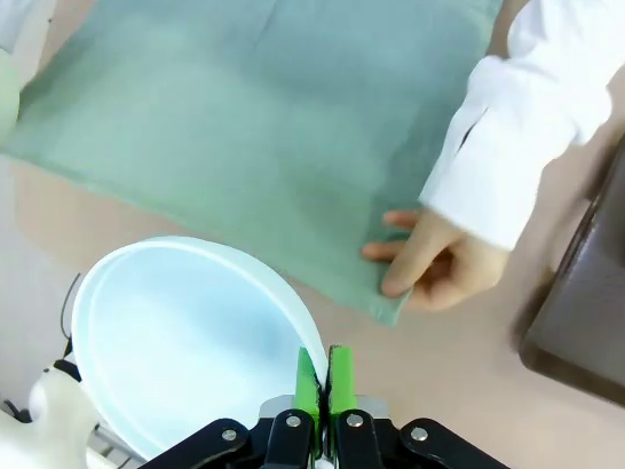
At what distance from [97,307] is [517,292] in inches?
15.60

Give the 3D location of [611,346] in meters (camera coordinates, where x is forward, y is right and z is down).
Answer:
(0.387, 0.352, 0.126)

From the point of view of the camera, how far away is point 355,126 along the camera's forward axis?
1.275 feet

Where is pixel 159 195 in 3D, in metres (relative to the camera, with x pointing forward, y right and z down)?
(0.427, -0.164, -0.044)

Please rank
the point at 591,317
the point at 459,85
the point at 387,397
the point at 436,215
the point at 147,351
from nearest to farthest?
the point at 147,351 → the point at 436,215 → the point at 459,85 → the point at 591,317 → the point at 387,397

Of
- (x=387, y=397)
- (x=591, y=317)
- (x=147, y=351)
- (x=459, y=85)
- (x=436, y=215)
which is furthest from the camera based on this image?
(x=387, y=397)

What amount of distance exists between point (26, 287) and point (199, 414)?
207.3 cm

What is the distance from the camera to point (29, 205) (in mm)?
510

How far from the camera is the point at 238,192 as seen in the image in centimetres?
42.1

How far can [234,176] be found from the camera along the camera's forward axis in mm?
420

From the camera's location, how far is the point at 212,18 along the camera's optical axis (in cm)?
39.0

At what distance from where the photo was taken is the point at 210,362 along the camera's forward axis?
0.559 ft

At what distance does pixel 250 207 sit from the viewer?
420 mm

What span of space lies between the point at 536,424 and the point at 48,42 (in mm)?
810

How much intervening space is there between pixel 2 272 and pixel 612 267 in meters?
2.381

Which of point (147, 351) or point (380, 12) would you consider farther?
point (380, 12)

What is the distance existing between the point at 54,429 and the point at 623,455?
799 millimetres

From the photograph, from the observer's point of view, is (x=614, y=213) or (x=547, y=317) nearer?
(x=614, y=213)

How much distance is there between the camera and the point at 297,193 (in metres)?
0.413

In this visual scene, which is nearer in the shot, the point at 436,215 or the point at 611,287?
the point at 436,215

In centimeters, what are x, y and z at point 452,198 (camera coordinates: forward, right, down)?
(25.6, 9.0, -2.4)

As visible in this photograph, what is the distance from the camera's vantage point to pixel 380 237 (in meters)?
0.394

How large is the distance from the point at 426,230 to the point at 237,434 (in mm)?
211
